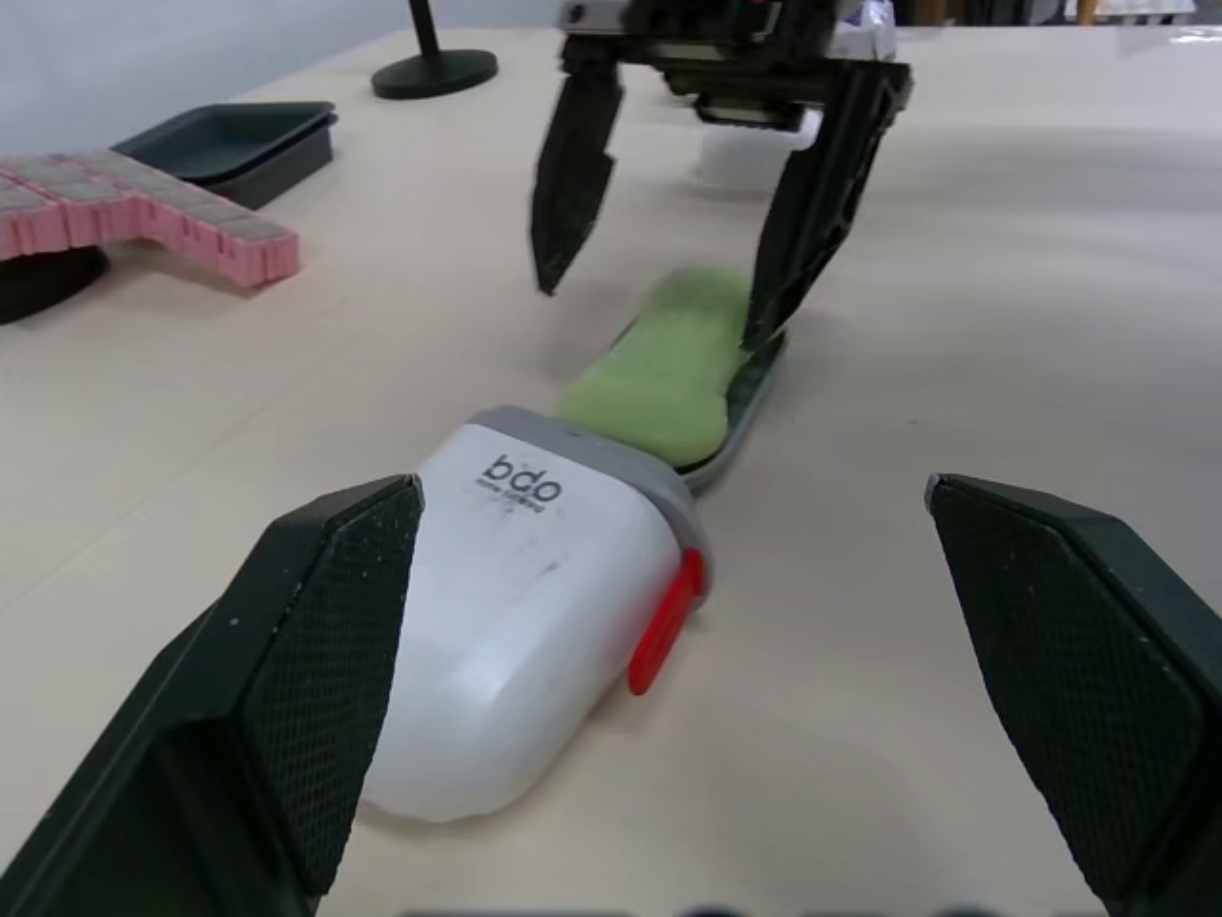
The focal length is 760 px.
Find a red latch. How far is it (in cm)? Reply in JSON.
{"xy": [663, 629], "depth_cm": 14.7}
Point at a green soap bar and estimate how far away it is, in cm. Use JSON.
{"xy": [655, 390], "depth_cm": 19.4}
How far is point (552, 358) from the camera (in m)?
0.248
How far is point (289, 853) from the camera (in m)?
0.064
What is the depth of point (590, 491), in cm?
15.3
